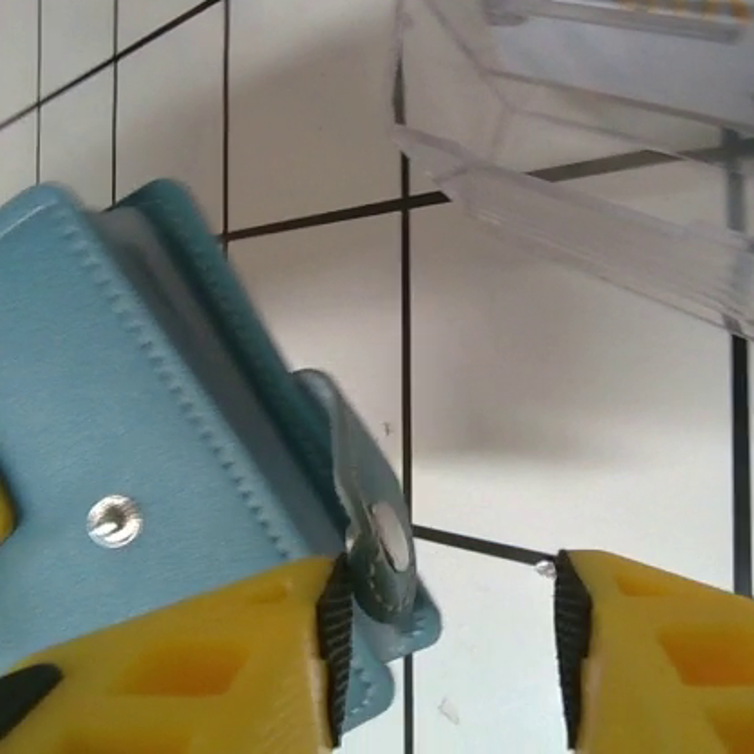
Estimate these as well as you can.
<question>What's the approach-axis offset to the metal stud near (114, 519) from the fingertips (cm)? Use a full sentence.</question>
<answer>Ignoring sideways offset, the metal stud near (114, 519) is ahead of the fingertips along the approach axis by 2.6 centimeters.</answer>
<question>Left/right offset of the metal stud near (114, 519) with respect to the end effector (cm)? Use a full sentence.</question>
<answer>The TCP must translate sideways to align with the metal stud near (114, 519), by 5.7 centimeters left.</answer>
